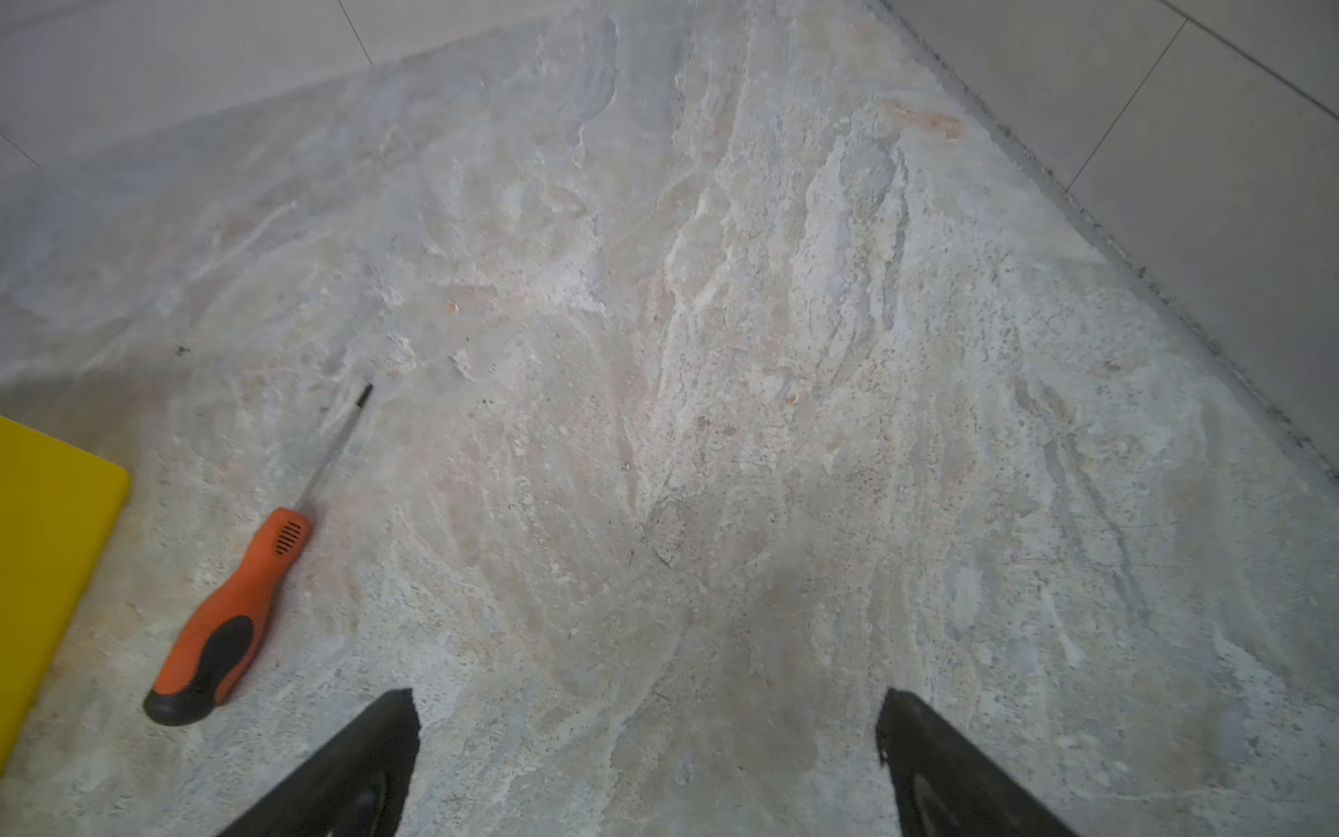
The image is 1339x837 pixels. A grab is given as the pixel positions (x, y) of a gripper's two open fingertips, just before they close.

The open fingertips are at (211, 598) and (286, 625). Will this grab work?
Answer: Yes

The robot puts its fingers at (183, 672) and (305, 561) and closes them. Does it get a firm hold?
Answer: No

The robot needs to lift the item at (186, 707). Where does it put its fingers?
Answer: [[197, 594], [298, 637]]

